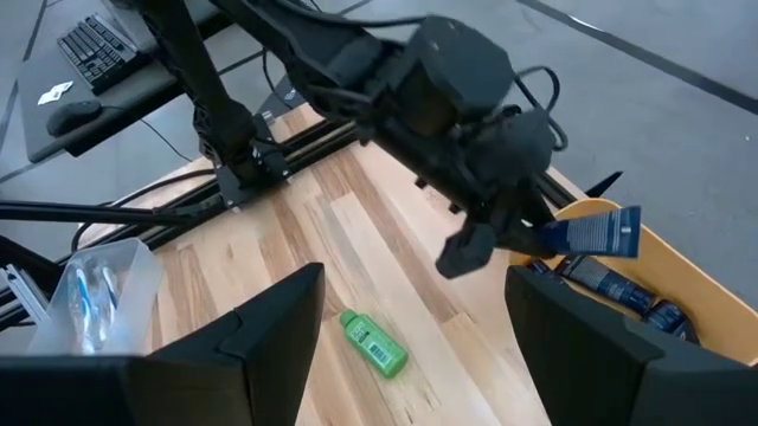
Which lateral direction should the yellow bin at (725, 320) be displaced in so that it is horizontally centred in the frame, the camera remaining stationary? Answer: left
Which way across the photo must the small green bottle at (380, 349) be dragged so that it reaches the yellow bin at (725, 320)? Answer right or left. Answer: right
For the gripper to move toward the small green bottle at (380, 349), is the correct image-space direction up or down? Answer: down
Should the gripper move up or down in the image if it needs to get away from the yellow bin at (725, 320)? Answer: up
